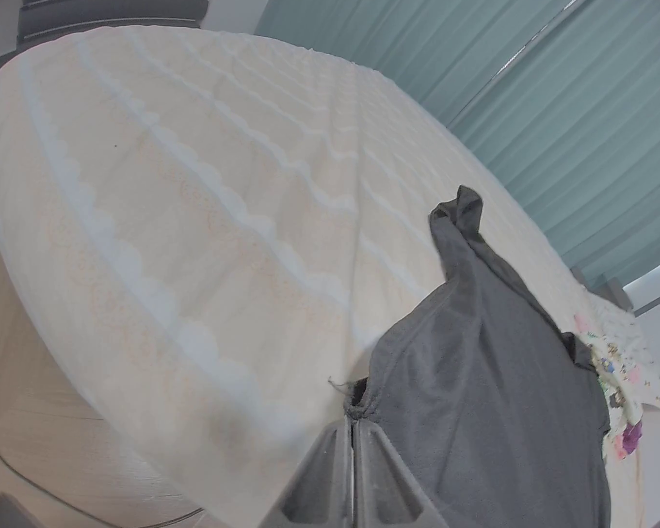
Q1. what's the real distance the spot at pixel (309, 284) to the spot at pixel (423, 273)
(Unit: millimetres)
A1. Around 123 mm, point to point.

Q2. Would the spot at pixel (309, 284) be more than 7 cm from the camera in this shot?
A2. Yes.

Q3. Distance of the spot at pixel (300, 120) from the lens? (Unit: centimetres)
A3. Estimated at 28.2 cm.

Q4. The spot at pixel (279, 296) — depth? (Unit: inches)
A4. Its depth is about 5.6 in.

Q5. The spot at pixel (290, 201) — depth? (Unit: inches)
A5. It's roughly 7.5 in from the lens.

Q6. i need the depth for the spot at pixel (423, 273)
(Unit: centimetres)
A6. Roughly 22.7 cm.

